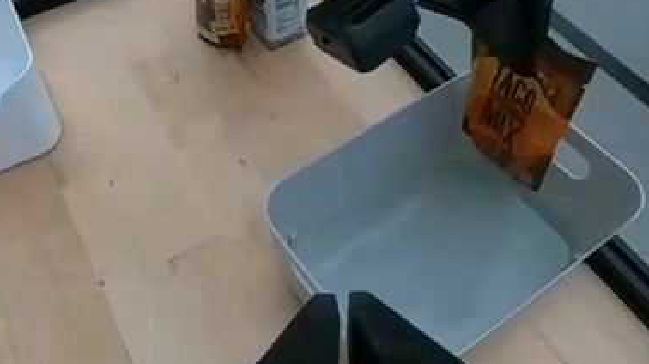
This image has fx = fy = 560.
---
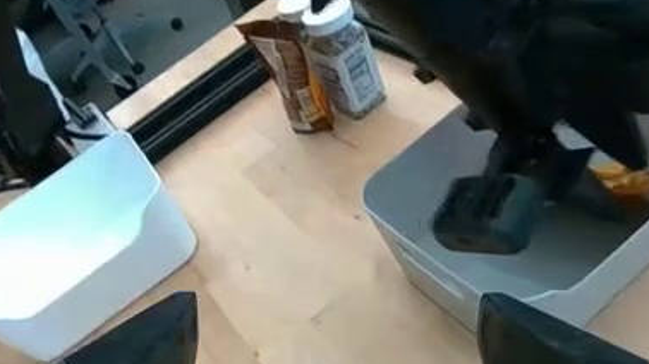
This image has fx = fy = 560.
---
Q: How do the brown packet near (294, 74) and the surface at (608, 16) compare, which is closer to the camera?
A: I'd say the surface at (608, 16).
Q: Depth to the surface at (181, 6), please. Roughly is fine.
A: 317 centimeters.
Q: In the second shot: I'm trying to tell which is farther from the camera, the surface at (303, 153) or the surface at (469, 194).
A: That's the surface at (303, 153).
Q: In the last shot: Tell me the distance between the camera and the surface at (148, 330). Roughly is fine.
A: Somewhere near 8 centimeters.
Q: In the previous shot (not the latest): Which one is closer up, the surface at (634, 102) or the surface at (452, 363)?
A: I'd say the surface at (452, 363).
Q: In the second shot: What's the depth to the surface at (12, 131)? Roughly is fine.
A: Somewhere near 49 centimeters.
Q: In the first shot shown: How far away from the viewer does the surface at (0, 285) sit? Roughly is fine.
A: That's 37 centimeters.
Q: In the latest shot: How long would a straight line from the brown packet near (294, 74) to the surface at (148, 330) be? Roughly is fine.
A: Around 45 centimeters, point to point.
